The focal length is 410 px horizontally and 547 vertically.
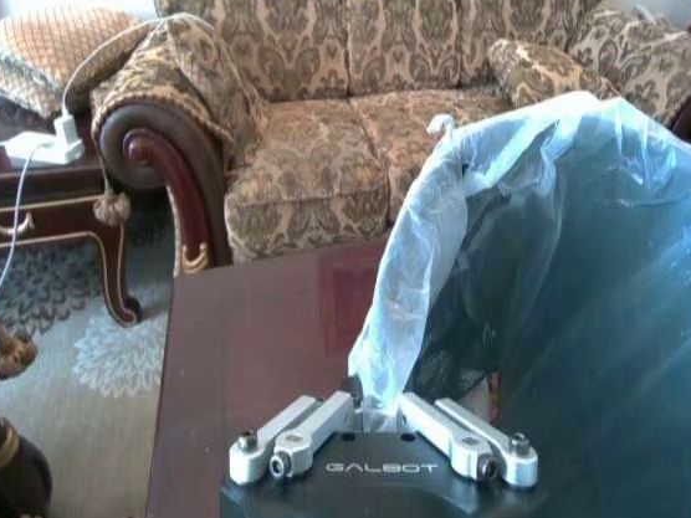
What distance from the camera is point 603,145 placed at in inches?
10.11

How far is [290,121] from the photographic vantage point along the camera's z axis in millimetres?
1530

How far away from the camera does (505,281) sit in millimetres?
314

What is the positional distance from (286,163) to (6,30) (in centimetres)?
102.5

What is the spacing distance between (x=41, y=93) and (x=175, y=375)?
43.94 inches

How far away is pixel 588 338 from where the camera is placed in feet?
0.99

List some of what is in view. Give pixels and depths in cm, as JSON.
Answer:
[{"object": "small dark side table", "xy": [64, 184], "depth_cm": 120.8}]

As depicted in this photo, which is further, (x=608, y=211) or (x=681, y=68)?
(x=681, y=68)

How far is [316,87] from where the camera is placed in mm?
1703

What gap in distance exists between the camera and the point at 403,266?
23.0 centimetres

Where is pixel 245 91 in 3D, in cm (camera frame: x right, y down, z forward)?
(-33.4, -42.1, 134.9)

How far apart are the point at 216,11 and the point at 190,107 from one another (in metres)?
0.53

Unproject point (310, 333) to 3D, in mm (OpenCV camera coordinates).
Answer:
(-67, 105, 765)

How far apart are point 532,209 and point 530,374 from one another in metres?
0.11

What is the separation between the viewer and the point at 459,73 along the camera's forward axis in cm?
183.3

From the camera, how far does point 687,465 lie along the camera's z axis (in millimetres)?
260

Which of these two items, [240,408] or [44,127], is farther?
[44,127]

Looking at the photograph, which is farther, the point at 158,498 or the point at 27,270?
the point at 27,270
